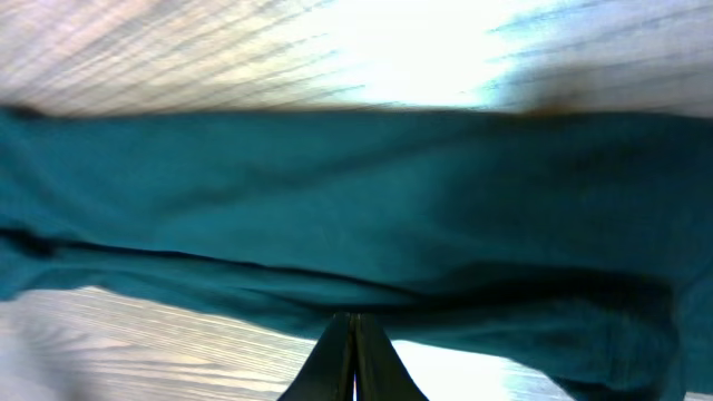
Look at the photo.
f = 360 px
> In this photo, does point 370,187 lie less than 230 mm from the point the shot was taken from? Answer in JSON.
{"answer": true}
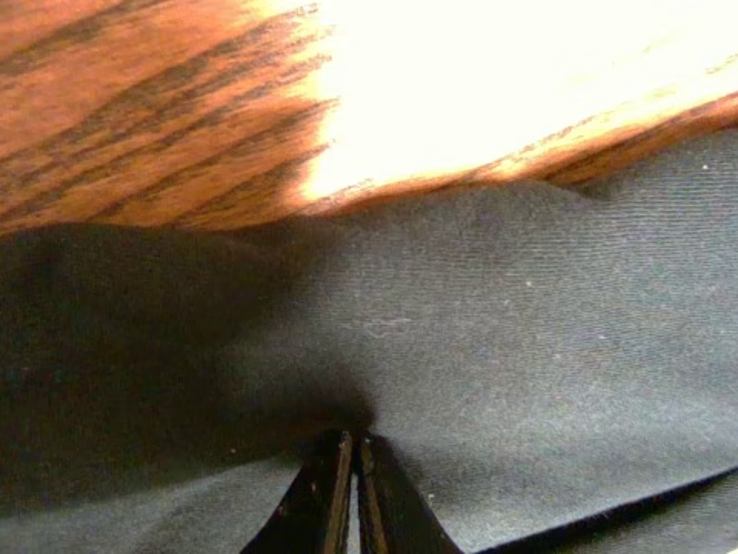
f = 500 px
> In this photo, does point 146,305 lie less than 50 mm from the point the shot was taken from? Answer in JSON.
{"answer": false}
